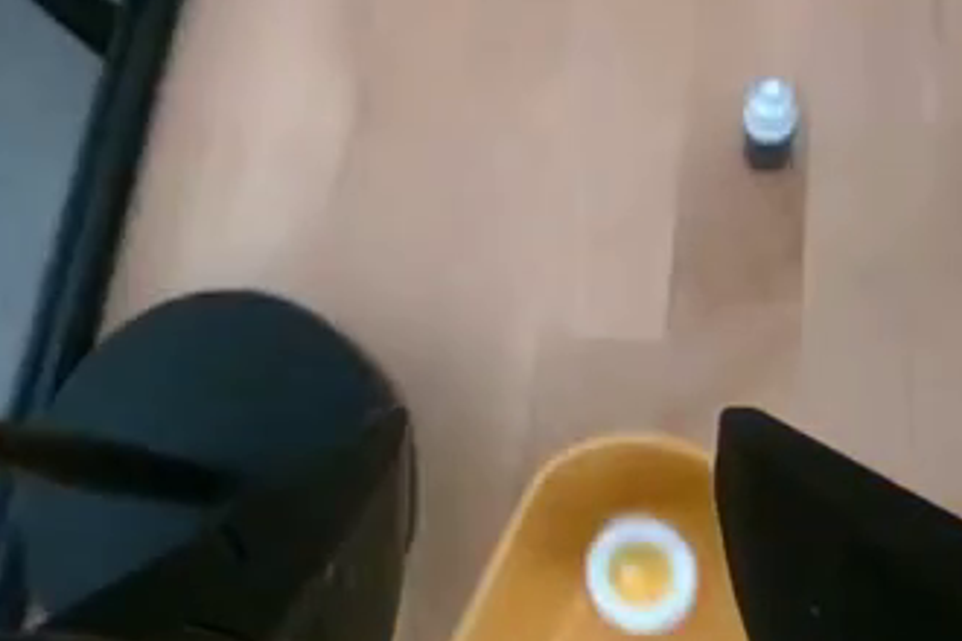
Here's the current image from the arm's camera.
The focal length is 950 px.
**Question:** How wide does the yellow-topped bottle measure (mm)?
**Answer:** The yellow-topped bottle: about 27 millimeters.

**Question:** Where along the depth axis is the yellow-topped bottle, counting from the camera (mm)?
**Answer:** Roughly 229 millimeters from the viewpoint.

